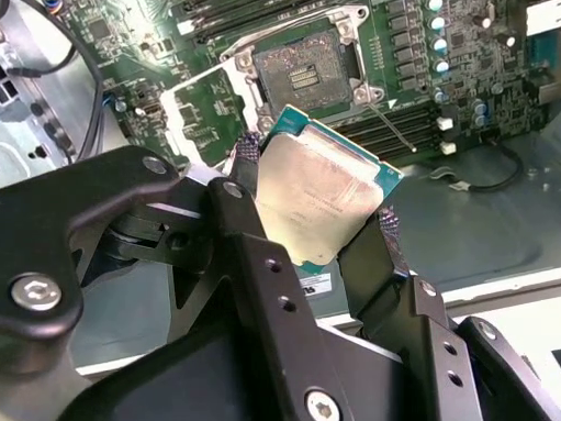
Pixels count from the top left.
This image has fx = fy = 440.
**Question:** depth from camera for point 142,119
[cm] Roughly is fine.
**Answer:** ~33 centimetres

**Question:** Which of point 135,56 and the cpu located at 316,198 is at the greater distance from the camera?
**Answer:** Point 135,56

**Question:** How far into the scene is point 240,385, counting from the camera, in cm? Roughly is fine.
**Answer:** ~7 centimetres

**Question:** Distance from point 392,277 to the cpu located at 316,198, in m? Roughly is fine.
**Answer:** ~0.04 metres

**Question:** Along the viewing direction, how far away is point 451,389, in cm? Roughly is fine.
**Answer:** ~8 centimetres

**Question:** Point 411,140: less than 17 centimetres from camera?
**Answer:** No

